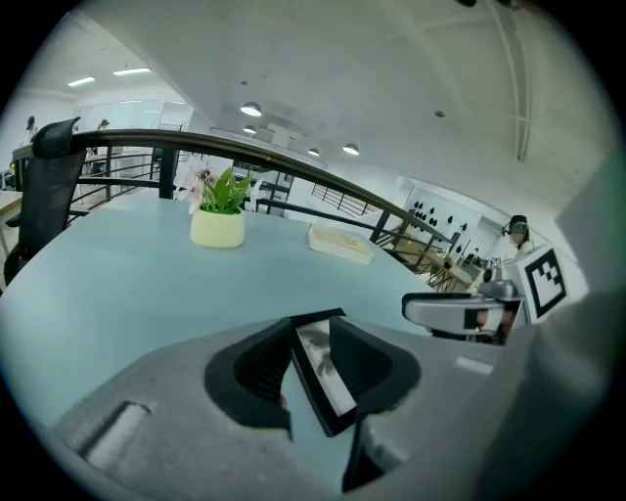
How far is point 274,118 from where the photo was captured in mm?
4049

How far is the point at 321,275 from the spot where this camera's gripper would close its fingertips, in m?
0.23

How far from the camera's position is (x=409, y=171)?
3.70 m

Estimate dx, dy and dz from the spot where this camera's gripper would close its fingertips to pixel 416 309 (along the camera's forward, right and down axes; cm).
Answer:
(1.7, 9.9, 1.1)

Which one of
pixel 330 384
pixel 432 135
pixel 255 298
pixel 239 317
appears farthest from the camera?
pixel 432 135

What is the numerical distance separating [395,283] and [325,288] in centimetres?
28.3

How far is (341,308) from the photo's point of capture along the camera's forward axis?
264 mm

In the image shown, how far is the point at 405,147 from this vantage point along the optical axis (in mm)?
3008

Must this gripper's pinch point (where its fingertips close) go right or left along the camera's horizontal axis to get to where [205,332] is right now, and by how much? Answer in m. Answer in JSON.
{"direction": "left", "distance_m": 0.136}

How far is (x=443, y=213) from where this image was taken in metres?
4.45

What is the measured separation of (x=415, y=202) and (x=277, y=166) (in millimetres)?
6509

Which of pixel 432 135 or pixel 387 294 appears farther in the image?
pixel 432 135

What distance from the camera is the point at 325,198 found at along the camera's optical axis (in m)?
5.77

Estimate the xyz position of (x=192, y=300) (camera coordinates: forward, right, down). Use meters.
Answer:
(0.166, -0.168, 0.075)

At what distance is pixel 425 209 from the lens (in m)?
4.93

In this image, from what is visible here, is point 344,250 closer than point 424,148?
Yes

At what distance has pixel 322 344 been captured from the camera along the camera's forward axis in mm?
175

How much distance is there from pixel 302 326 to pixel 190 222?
1.286 feet

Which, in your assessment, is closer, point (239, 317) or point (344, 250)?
point (239, 317)

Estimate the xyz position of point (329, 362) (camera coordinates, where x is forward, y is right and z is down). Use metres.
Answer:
(0.153, 0.021, 0.142)

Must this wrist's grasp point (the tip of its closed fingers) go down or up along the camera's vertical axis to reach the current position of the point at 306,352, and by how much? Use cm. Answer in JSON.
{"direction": "down", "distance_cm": 7.5}

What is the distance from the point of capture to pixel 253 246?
1.160 feet

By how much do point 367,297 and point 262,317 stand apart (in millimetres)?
236

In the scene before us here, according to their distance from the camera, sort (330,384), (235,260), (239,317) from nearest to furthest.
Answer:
(330,384) → (239,317) → (235,260)

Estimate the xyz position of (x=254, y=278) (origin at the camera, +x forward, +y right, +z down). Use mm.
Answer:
(257, -105, 57)

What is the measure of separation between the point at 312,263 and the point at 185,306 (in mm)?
285

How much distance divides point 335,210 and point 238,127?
187.67 inches
